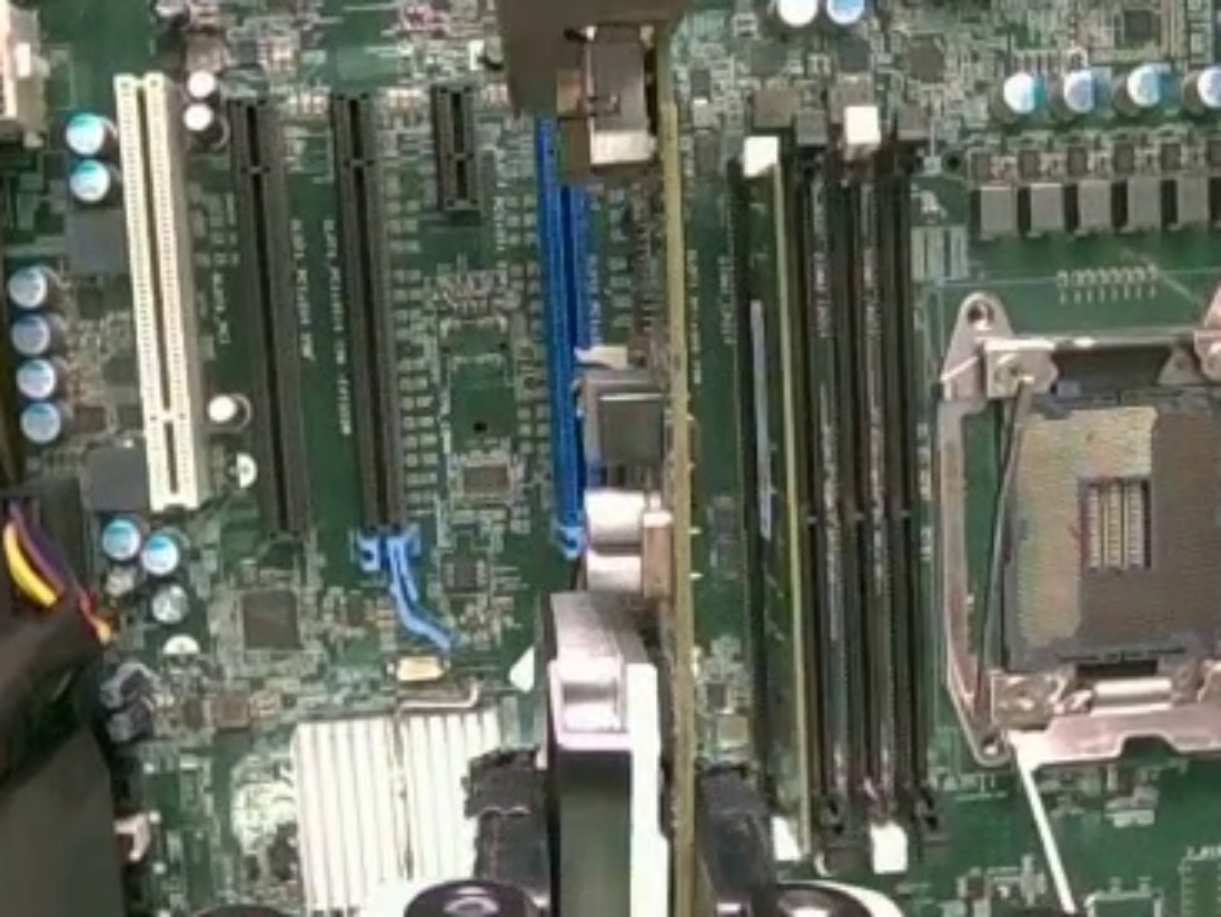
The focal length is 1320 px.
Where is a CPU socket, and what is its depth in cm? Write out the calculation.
Pixel: (1112, 461)
Edge pixels: (1106, 332), (1121, 746)
Span in pixels = √((1121 − 1106)² + (746 − 332)²) = 414 px
True span ≈ 8.8 cm
Depth = focal length × true span ÷ span in pixels = 1320 × 8.8 ÷ 414 = 28.1 cm
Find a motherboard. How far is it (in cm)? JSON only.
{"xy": [1039, 131], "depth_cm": 27.6}
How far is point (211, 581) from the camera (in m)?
0.277
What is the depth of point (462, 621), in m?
0.280
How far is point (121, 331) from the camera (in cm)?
27.1
